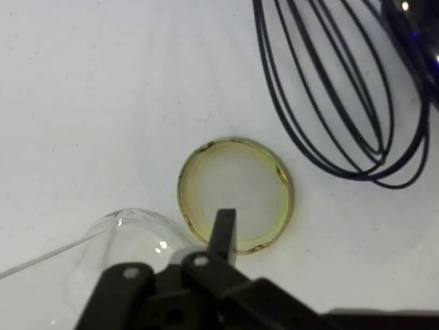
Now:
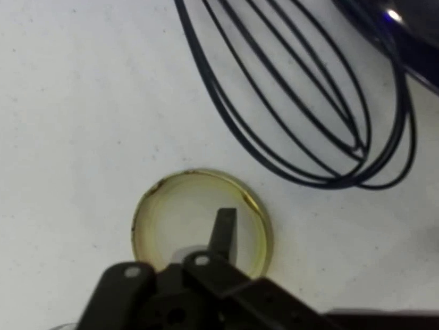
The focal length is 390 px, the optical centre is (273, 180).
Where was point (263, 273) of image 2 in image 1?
[280, 233]
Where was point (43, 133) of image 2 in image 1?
[114, 82]
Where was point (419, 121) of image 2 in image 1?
[432, 141]
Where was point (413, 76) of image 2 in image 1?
[436, 107]
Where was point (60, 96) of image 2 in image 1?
[134, 53]
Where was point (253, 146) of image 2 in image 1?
[293, 129]
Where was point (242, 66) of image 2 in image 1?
[297, 60]
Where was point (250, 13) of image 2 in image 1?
[312, 16]
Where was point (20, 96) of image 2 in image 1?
[99, 46]
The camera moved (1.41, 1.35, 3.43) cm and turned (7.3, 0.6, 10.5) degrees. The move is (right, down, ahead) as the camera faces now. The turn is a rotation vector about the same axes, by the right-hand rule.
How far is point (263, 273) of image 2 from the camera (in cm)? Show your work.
Same point in image 1: (280, 233)
Lens distortion: small
Corrected for the turn = (280, 233) rotated by (-7.3, -0.6, -10.5) degrees = (290, 283)
Disparity in x = 290 - 263 = 27 px
Pixels from centre = 290 - 273 = 17 px
Depth = (focal length * move right - pixels from centre * move ahead) / disparity = (390 * 1.41 - 17 * 3.43) / 27 = (549.9 - 58.31) / 27 = 491.59 / 27 = 18.2 cm
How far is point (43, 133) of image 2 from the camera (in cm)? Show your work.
Same point in image 1: (114, 82)
Lens distortion: small
Corrected for the turn = (114, 82) rotated by (-7.3, -0.6, -10.5) degrees = (102, 163)
Disparity in x = 102 - 43 = 59 px
Pixels from centre = 102 - 273 = -171 px
Depth = (focal length * move right - pixels from centre * move ahead) / disparity = (390 * 1.41 - (-171) * 3.43) / 59 = (549.9 - (-586.53)) / 59 = 1136.43 / 59 = 19.3 cm
